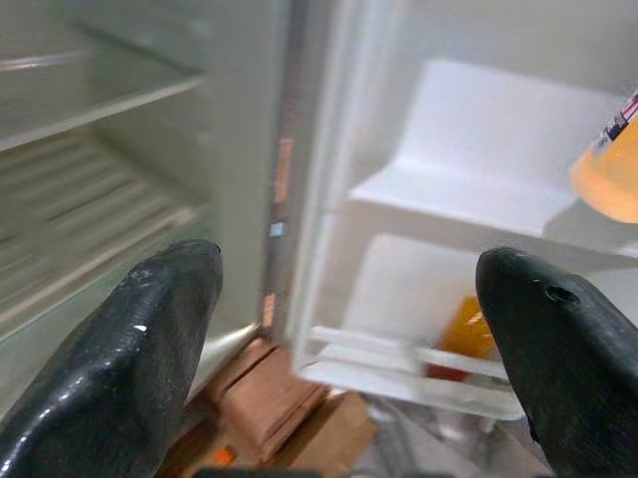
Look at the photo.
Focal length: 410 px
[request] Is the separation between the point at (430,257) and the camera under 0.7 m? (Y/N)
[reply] Y
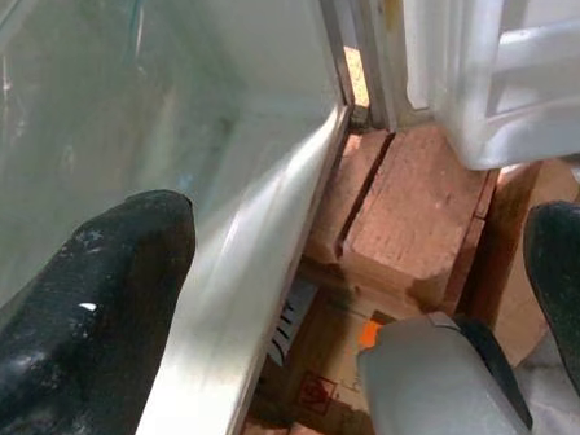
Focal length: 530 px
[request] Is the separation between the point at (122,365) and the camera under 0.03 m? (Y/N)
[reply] N
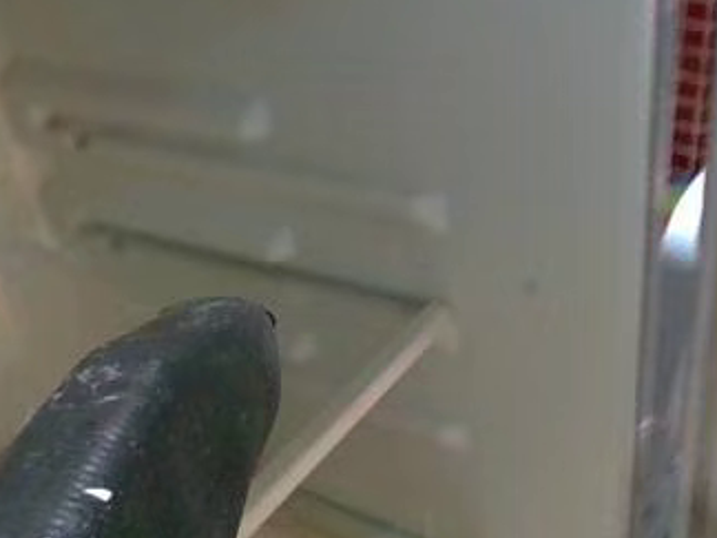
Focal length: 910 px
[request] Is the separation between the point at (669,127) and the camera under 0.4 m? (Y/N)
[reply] Y
